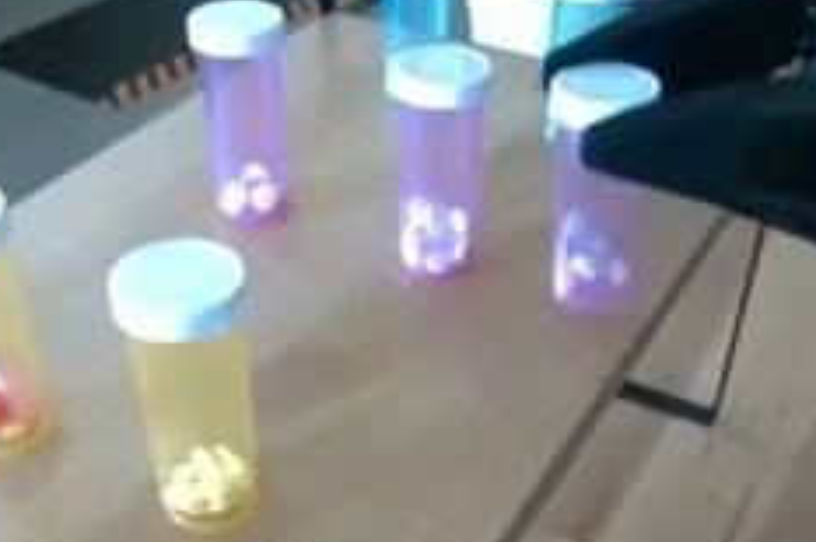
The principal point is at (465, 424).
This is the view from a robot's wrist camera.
> Please state where the yellow medicine bottle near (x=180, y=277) is relative to the camera as three numbers (x, y, z) in cm, using axes x right, y down, z forward.
[-5.5, -2.8, 22.0]
